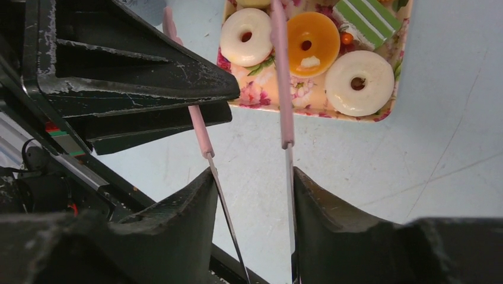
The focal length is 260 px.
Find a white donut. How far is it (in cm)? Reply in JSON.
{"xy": [360, 64], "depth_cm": 26.5}
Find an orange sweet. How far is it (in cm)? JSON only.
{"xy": [313, 32], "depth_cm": 27.3}
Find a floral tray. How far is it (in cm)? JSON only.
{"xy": [255, 77], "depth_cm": 32.7}
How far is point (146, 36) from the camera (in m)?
0.127
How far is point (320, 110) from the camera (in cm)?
30.3
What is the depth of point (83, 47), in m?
0.107
